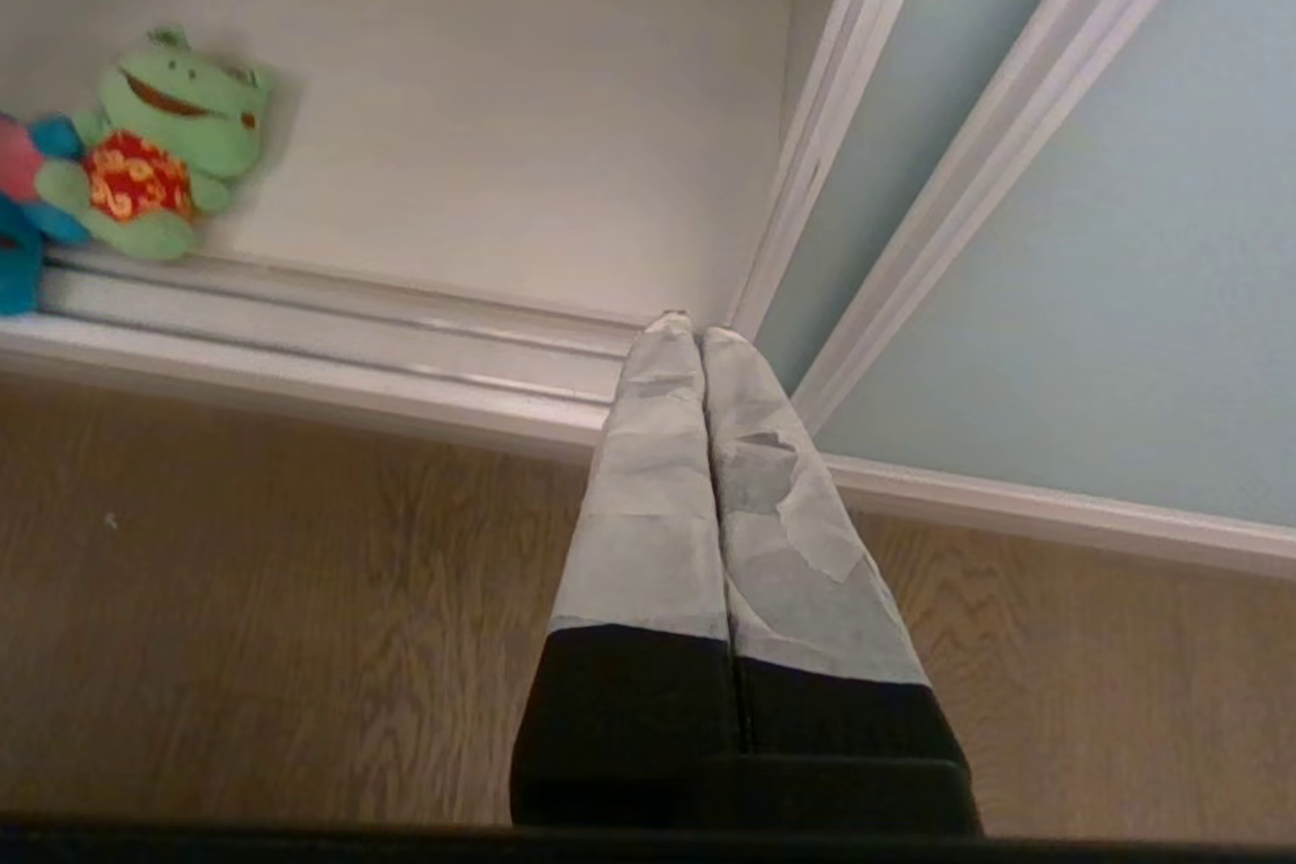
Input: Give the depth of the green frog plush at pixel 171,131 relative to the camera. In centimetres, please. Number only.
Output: 67.6
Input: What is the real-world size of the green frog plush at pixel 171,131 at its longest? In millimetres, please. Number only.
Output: 173
